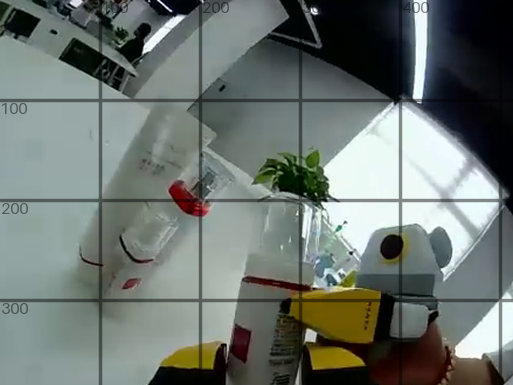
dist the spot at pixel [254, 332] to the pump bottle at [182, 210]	144 millimeters
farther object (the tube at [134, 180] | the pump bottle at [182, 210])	the pump bottle
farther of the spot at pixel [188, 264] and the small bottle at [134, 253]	the spot at pixel [188, 264]
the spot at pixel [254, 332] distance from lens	91 millimeters
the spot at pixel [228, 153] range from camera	3035 millimeters
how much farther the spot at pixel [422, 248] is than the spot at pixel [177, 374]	99 millimeters
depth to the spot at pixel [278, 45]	3305 millimeters
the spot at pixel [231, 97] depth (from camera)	3279 millimeters
